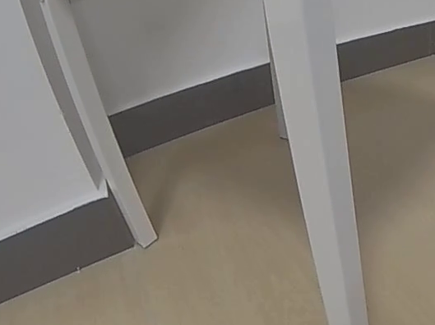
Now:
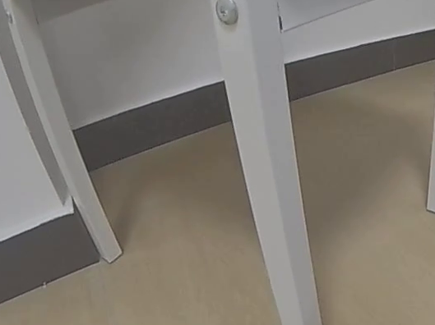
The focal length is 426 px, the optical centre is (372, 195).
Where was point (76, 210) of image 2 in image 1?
[110, 194]
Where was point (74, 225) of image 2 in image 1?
[108, 209]
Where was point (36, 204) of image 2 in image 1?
[69, 189]
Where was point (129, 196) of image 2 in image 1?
[165, 181]
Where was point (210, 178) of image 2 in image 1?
[246, 163]
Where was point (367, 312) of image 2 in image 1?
[409, 297]
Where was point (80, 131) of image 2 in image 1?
[115, 117]
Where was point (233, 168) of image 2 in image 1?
[270, 153]
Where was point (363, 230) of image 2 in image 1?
[404, 214]
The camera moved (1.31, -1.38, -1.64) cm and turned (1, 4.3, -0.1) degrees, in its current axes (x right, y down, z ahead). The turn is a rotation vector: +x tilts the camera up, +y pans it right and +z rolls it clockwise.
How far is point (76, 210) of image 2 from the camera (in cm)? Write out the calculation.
Match in image 1: (110, 194)
Lens distortion: too large to triangulate
Depth by eye ≈ 49.7 cm
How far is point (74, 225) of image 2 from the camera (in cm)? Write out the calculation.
Match in image 1: (108, 209)
Lens distortion: too large to triangulate
Depth by eye ≈ 50.2 cm
